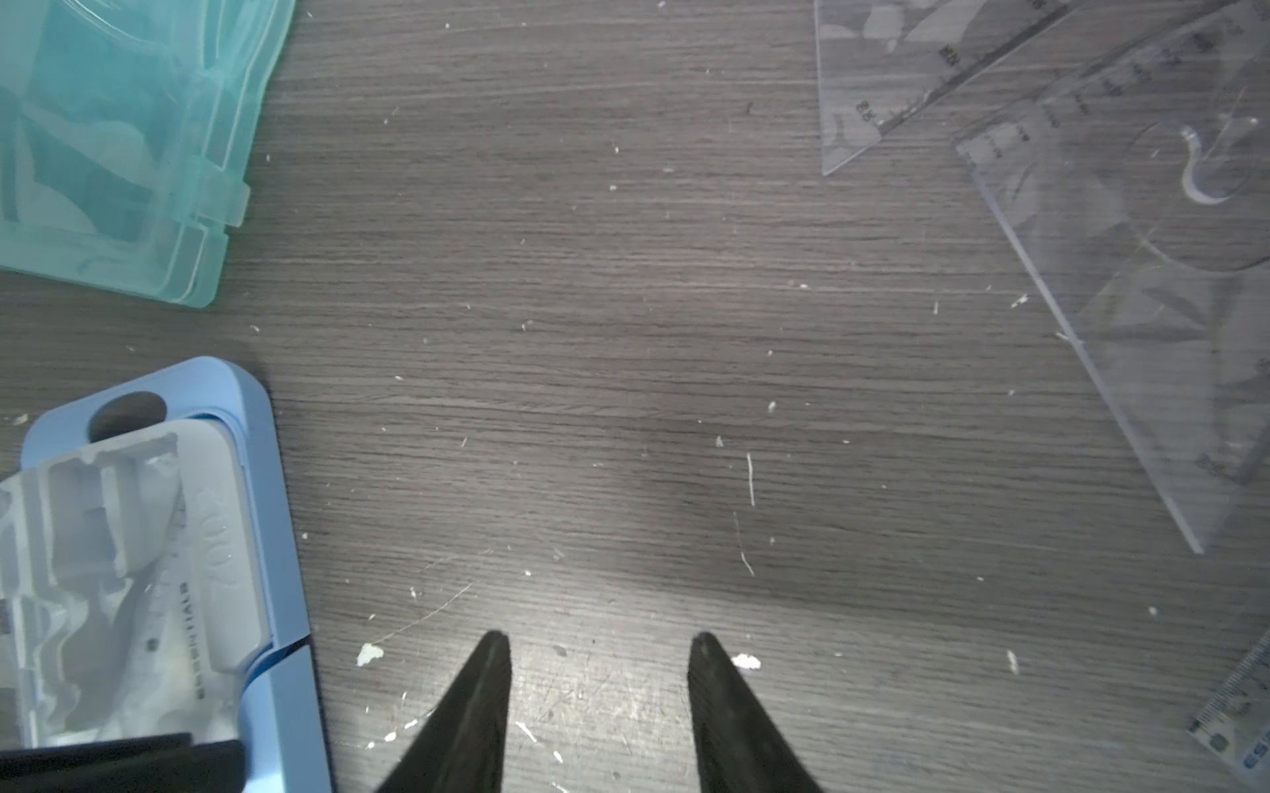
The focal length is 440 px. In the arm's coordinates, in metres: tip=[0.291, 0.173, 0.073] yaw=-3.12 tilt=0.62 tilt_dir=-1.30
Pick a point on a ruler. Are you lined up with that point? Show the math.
Ruler: pixel (897, 53)
Going straight down, the gripper lands at: (647, 578)
Offset right in the picture ≈ 0.092 m
Offset up in the picture ≈ 0.173 m
Picture right, in the arm's axes = (cos(yaw), sin(yaw)) = (cos(-3.12), sin(-3.12)) = (-1.000, -0.022)
Picture up, in the arm's axes = (-sin(yaw), cos(yaw)) = (0.022, -1.000)
Move = offset right × picture right + offset up × picture up = 0.092 × (-1.000, -0.022) + 0.173 × (0.022, -1.000) = (-0.088, -0.175) m
Goal = tip + move = (0.291, 0.173) + (-0.088, -0.175) = (0.203, -0.002) m
Distance to move = √((-0.088)² + (-0.175)²) = 0.196 m
Lined up (within 0.02 m)? 0.196 ≥ 0.02, so no
